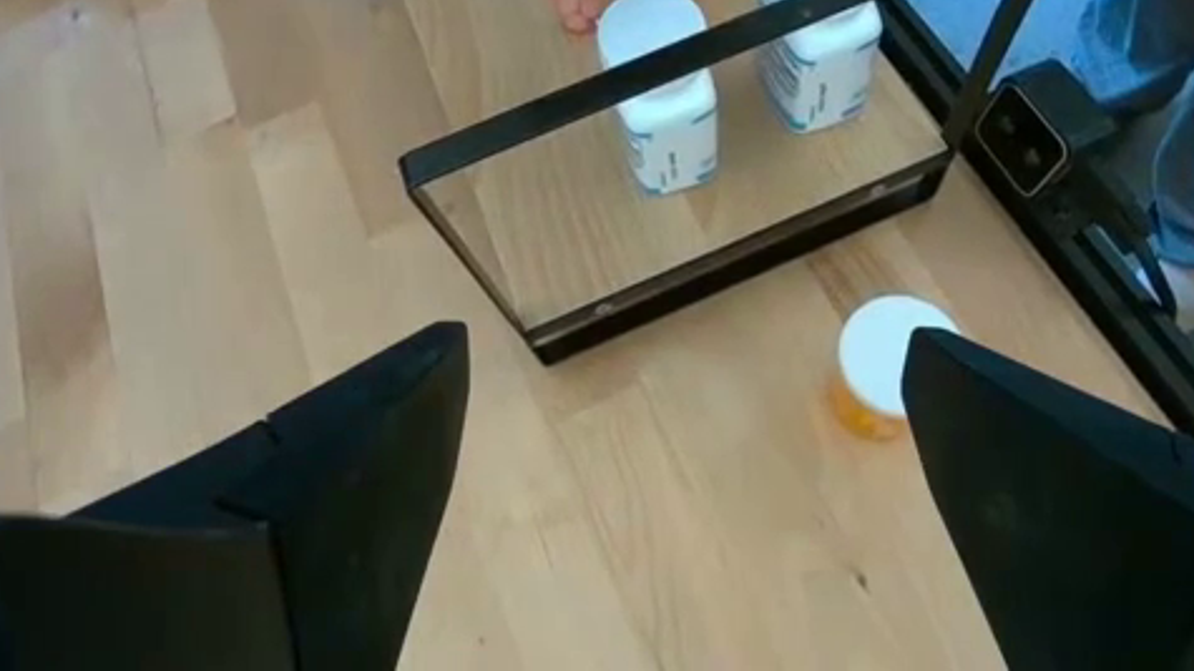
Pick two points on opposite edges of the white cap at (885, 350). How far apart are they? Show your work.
Actual size ≈ 4.4 cm
Edges: (857, 397), (918, 299)
Size in pixels = √((918 - 857)² + (397 - 299)²) = 115 px
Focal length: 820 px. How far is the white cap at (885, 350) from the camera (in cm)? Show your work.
Distance from the camera = focal length · actual size / size in pixels = 820 · 4.4 / 115 = 31.4 cm
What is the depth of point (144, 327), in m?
0.416
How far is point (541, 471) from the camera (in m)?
0.359
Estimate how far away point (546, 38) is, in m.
0.405
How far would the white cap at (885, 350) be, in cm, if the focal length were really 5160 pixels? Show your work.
Distance from the camera = focal length · actual size / size in pixels = 5160 · 4.4 / 115 = 197.4 cm
